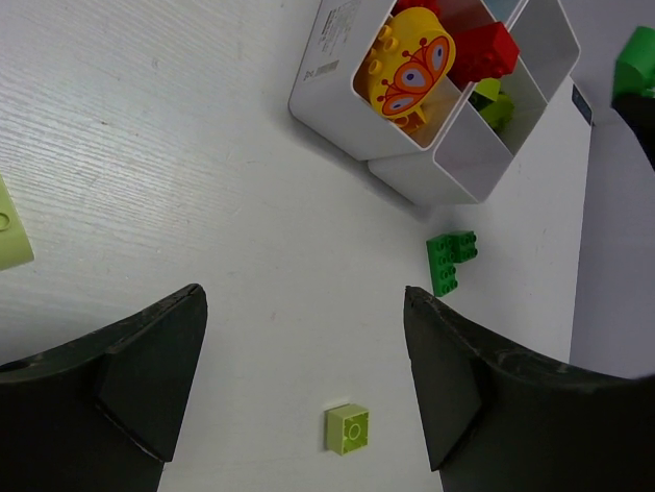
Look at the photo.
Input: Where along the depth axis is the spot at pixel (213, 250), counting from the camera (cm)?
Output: approx. 28.1 cm
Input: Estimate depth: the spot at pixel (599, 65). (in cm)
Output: approx. 68.7 cm
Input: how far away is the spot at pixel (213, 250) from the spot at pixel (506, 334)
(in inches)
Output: approx. 17.9 in
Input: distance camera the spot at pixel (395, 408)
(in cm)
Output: approx. 41.1 cm
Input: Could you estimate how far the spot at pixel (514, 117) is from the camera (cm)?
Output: approx. 38.8 cm
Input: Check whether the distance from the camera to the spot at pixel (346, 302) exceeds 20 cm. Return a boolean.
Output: true
